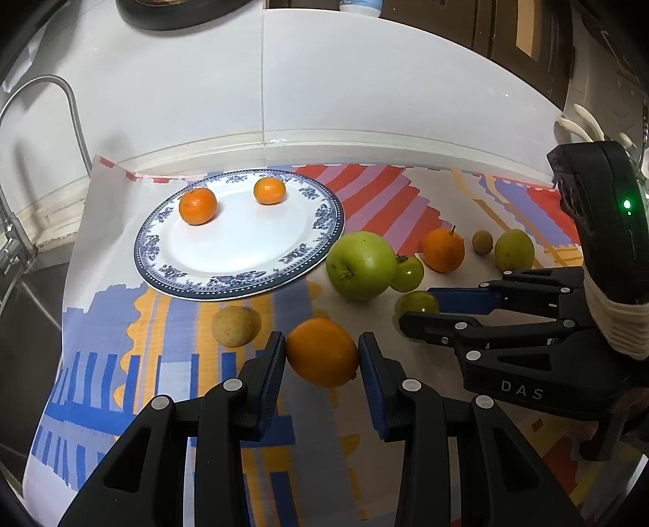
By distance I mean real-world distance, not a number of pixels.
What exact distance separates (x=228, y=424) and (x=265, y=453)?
3.01 inches

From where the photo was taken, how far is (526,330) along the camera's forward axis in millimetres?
86

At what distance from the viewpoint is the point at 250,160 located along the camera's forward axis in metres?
0.309

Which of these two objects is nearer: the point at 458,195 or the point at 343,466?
the point at 343,466

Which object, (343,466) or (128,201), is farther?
(128,201)

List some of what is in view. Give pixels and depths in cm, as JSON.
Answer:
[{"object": "smooth orange fruit", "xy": [323, 352], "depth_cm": 10.5}, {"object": "white tiled wall", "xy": [325, 81], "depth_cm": 25.5}, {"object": "blue-rimmed plate", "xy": [239, 284], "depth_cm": 17.5}, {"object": "round brown fruit", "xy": [233, 326], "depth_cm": 14.4}]

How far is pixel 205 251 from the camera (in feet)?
0.691

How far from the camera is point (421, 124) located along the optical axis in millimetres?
317

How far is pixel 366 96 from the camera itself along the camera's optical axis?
10.95 inches

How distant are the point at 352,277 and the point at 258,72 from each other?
0.934ft

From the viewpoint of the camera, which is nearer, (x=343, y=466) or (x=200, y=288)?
(x=343, y=466)

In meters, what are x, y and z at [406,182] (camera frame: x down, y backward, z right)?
(-0.138, -0.335, 0.125)

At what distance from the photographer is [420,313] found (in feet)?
0.477

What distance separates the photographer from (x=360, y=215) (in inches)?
10.43

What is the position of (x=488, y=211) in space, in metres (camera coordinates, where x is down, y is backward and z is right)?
(-0.098, -0.310, 0.256)

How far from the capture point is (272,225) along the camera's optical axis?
0.241 meters

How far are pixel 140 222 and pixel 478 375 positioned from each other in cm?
35.8

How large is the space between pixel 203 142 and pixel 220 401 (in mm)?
341
